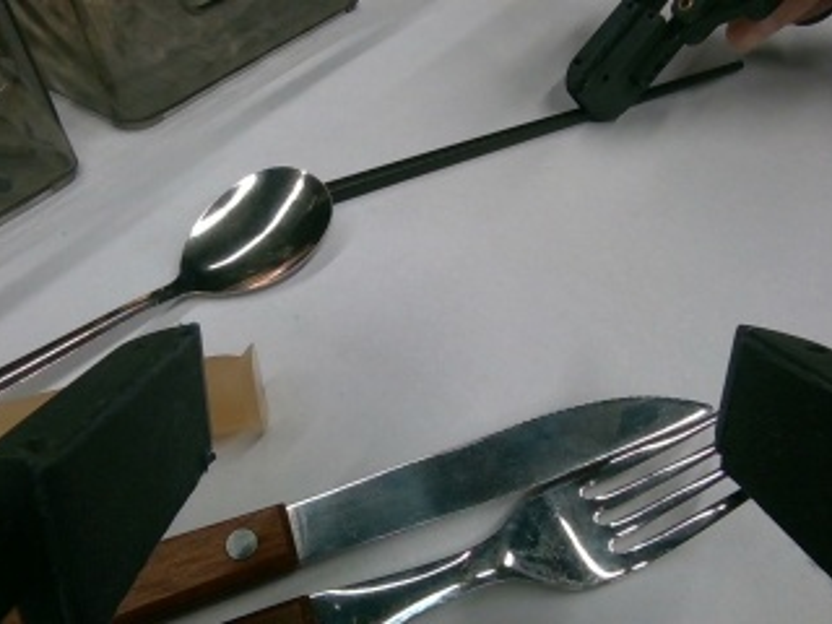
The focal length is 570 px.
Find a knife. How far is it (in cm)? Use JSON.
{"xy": [243, 552], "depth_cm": 11.3}
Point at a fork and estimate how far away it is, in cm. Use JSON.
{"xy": [568, 544], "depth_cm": 12.0}
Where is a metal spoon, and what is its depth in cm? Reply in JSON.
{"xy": [258, 232], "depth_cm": 16.8}
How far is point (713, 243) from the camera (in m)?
0.195
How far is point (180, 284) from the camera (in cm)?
16.2
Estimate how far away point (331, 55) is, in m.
0.256
